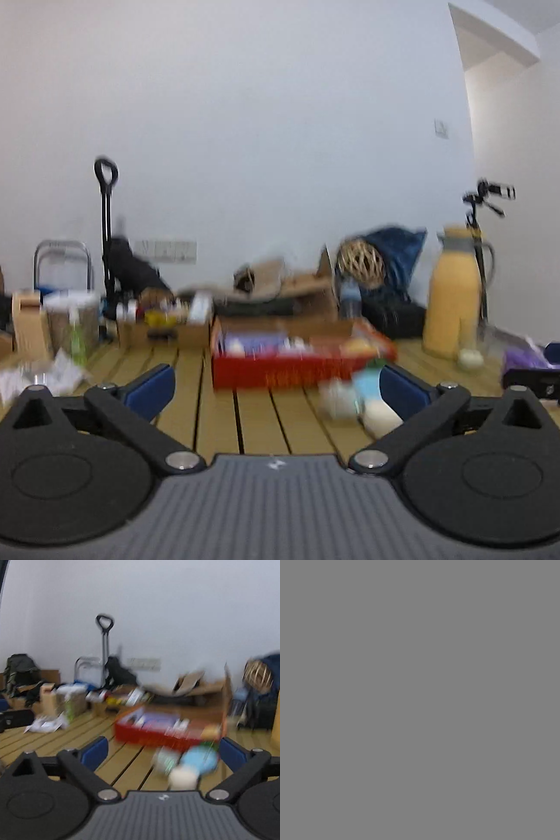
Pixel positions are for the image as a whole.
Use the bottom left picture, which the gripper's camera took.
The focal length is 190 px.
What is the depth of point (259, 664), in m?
1.01
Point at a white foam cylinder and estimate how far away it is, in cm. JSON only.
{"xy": [183, 779], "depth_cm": 35.7}
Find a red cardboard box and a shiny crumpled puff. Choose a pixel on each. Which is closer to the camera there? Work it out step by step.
Red cardboard box: pixel (161, 737), depth ≈ 51.0 cm
Shiny crumpled puff: pixel (166, 761), depth ≈ 40.8 cm
Depths: 40.8 < 51.0
Closer to the camera: shiny crumpled puff
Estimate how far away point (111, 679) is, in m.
1.19
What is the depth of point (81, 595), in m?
1.37
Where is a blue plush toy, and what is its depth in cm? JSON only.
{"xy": [199, 760], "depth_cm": 41.9}
